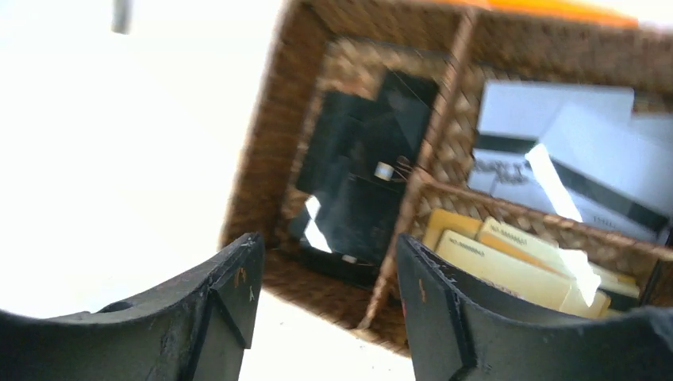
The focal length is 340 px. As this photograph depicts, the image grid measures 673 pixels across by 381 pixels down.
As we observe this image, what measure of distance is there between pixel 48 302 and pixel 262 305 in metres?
0.290

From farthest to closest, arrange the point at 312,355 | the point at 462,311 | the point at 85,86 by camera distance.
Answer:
the point at 85,86 → the point at 312,355 → the point at 462,311

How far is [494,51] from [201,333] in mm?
234

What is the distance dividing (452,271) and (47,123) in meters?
0.499

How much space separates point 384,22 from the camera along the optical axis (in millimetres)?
240

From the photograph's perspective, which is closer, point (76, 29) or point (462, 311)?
point (462, 311)

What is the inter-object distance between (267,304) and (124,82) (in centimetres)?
28.0

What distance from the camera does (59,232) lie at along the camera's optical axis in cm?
39.5

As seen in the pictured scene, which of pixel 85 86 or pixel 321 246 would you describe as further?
pixel 85 86

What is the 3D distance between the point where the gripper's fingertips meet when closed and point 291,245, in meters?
0.152

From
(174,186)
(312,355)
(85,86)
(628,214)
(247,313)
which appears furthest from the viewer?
(85,86)

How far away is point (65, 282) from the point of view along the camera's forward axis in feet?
1.281

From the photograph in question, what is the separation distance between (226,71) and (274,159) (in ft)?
0.397

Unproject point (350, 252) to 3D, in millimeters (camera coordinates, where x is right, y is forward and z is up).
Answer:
(11, 275, -47)

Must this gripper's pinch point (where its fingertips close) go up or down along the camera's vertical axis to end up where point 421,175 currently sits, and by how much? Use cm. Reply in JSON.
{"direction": "up", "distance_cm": 3.1}

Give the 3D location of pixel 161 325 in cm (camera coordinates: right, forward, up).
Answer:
(-3.2, 6.3, -2.4)

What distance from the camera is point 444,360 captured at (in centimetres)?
8.5

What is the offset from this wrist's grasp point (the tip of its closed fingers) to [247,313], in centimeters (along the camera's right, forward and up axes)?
(-2.8, -2.7, -2.3)

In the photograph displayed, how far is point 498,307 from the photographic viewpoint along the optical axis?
7.3 centimetres

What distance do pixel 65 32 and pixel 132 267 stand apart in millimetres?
289

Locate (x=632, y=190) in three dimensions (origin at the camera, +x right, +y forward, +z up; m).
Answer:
(0.192, 0.219, 0.002)

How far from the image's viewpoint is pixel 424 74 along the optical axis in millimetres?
262

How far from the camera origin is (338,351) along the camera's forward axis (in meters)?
0.283

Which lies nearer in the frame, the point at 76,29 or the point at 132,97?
the point at 132,97

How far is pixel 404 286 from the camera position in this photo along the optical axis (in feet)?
0.439

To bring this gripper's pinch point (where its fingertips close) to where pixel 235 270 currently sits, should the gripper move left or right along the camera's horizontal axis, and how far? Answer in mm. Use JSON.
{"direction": "left", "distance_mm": 27}

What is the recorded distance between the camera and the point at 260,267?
5.61 inches
